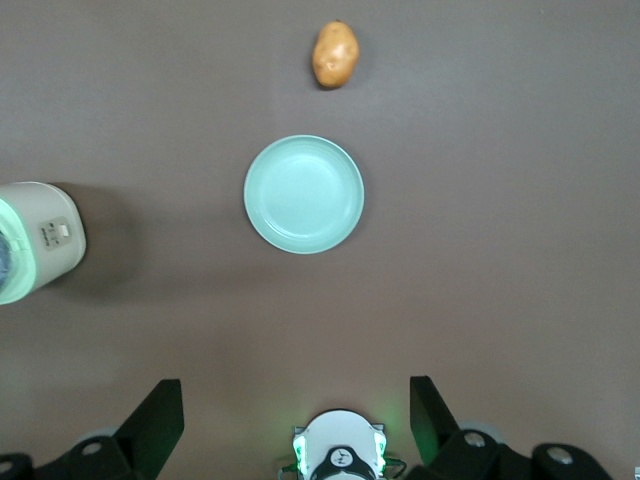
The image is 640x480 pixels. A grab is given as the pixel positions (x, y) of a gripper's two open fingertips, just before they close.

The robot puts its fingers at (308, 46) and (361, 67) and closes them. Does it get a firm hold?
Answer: Yes

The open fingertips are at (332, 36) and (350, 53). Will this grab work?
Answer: No

